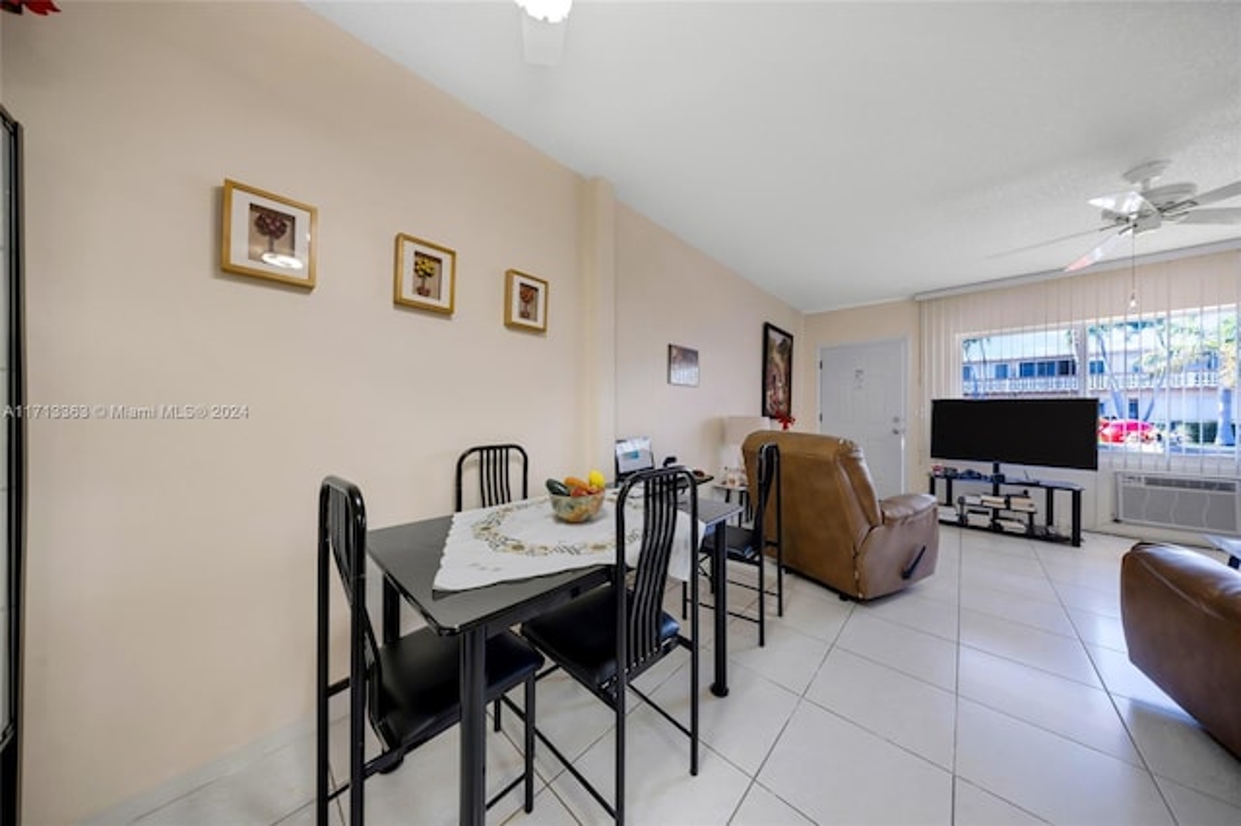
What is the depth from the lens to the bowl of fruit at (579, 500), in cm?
150.0
